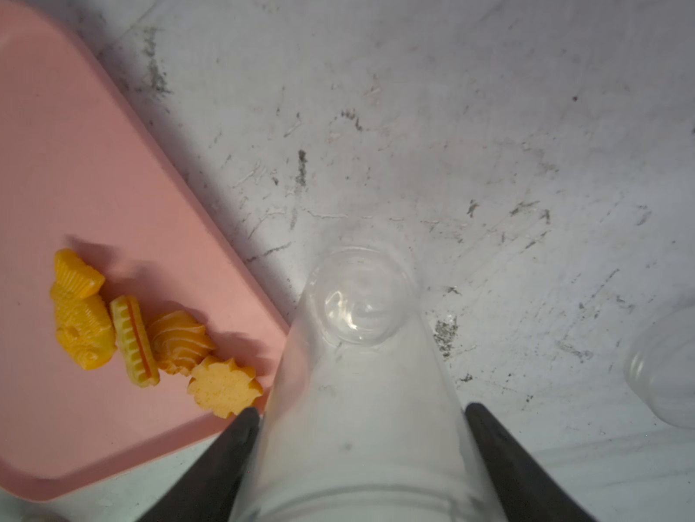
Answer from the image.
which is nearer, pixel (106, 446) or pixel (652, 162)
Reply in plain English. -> That's pixel (652, 162).
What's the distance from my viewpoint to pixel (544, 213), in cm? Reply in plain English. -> Approximately 13.6 centimeters.
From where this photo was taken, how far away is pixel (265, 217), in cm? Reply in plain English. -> The camera is 15.4 centimeters from pixel (265, 217).
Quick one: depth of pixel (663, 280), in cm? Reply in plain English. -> Looks like 14.1 centimeters.
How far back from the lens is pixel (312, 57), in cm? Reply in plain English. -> Approximately 12.3 centimeters.
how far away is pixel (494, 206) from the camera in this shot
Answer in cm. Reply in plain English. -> I'd say 13.7 centimeters.
